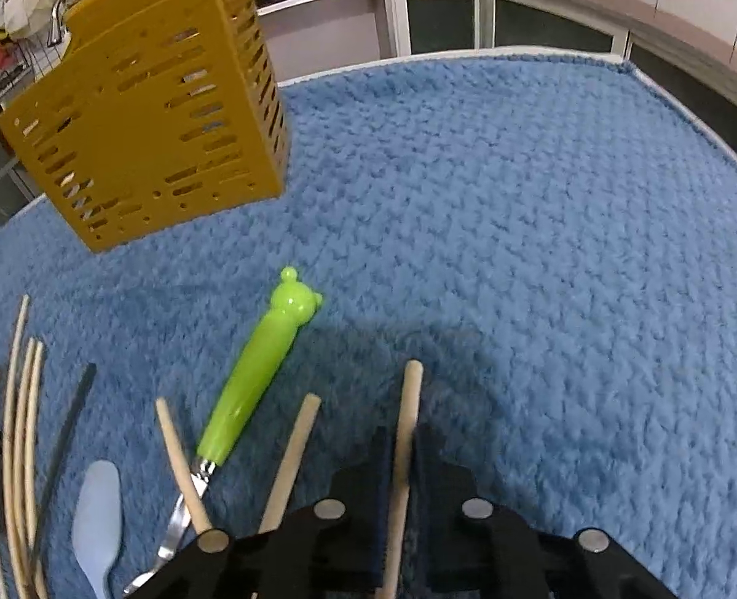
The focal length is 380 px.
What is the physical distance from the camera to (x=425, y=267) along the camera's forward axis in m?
0.163

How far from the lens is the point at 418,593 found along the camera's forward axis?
0.298ft

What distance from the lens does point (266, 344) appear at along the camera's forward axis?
5.45 inches

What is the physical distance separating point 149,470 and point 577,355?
0.180 metres

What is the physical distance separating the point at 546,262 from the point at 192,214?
196 millimetres

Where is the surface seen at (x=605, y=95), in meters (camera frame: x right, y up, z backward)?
(0.204, 0.190, -0.253)

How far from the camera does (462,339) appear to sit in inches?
5.54

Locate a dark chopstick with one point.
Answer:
(69, 419)

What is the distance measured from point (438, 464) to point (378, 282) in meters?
0.087

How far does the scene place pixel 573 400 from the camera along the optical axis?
0.120m

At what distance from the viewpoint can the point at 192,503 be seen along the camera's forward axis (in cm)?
10.2

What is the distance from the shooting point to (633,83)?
0.271 m

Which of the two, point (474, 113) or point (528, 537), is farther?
point (474, 113)

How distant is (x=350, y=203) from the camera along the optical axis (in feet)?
0.636

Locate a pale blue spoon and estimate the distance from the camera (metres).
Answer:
(99, 518), 0.111 metres

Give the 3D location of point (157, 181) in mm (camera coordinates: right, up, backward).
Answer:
(-121, 69, -185)

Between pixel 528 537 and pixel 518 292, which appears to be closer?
pixel 528 537

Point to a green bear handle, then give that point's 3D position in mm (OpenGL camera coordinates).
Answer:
[260, 376], at (-40, -28, -134)

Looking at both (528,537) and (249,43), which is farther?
(249,43)

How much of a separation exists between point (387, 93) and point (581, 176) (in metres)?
0.160
